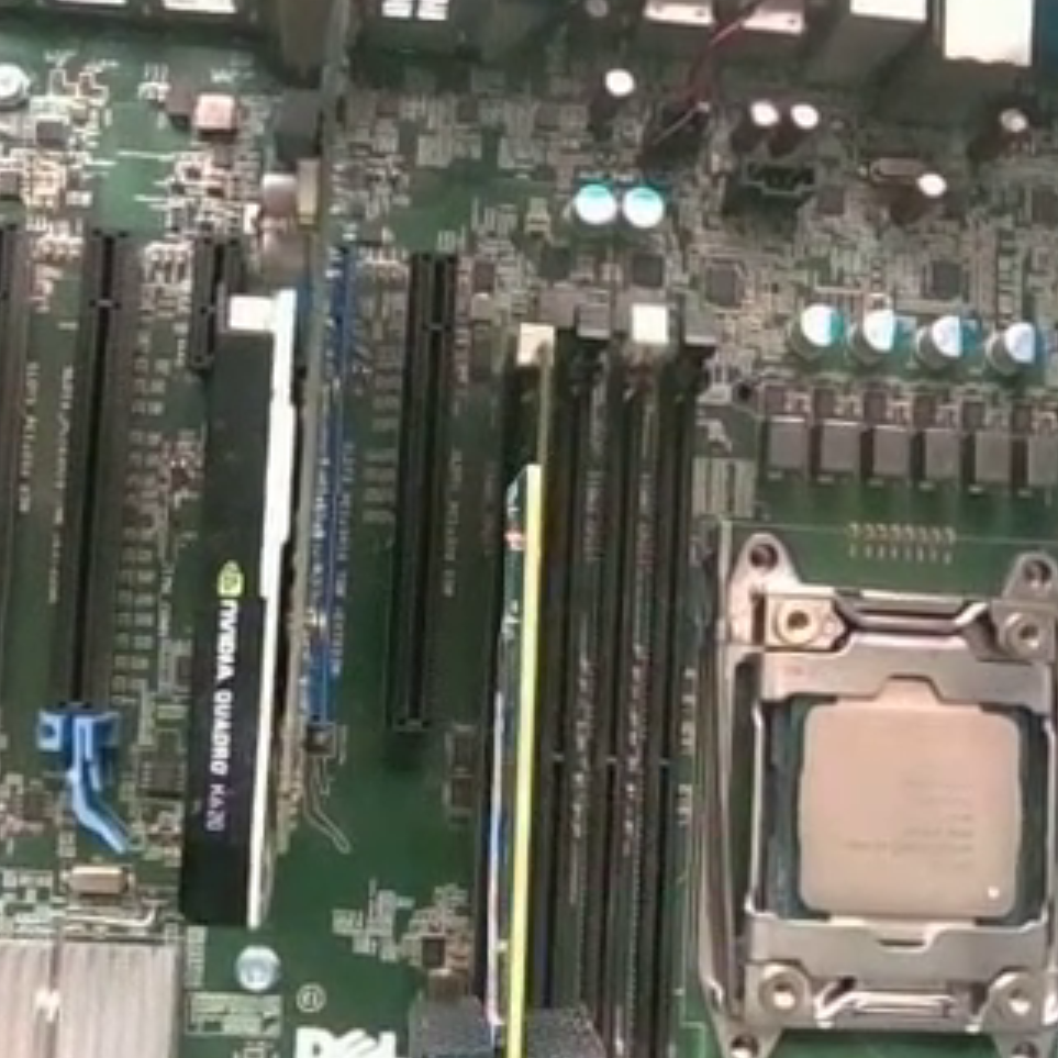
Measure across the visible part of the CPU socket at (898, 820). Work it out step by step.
Physical size ≈ 8.3 cm
Edge pixels: (894, 1030), (904, 595)
Apparent size = sqrt((904 - 894)^2 + (1030 - 595)^2) = 435 px
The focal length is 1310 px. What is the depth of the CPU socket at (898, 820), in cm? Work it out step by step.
Depth = focal length * physical size / apparent size = 1310 * 8.3 / 435 = 25.0 cm
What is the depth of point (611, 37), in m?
0.258
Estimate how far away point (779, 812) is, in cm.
25.0
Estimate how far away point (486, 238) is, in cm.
25.6
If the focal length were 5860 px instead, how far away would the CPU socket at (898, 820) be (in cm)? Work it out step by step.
Depth = focal length * physical size / apparent size = 5860 * 8.3 / 435 = 111.8 cm
